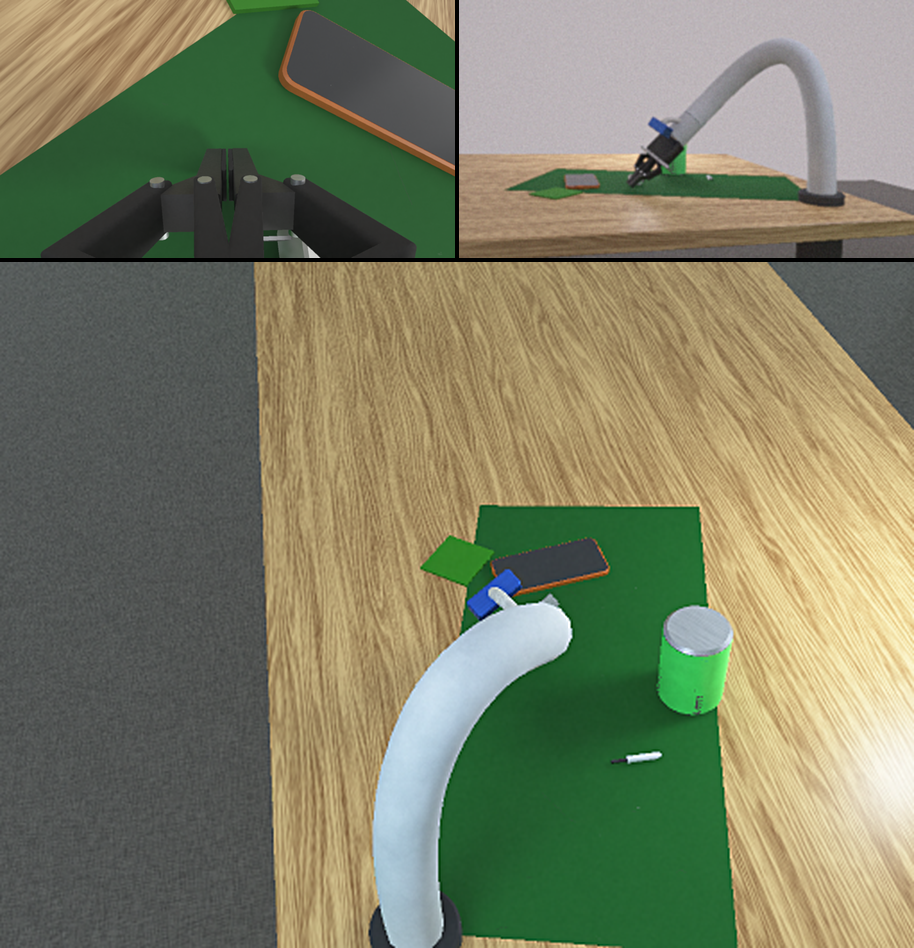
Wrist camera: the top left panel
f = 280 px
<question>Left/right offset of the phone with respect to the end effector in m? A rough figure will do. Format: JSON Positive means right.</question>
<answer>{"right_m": 0.09}</answer>
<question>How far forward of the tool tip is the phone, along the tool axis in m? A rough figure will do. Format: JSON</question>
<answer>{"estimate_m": 0.06}</answer>
